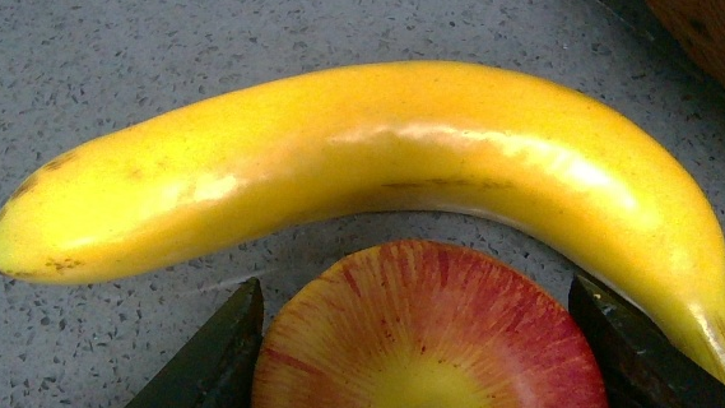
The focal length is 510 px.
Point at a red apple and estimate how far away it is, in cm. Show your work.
Pixel: (427, 372)
Endpoints: (259, 359), (594, 359)
Apparent size = 594 − 259 = 335 px
Real size ≈ 5.2 cm
Distance = focal length × real size / apparent size = 510 × 5.2 / 335 = 7.9 cm
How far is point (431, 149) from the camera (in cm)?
12.2
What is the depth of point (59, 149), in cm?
16.1
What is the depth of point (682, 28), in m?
0.164
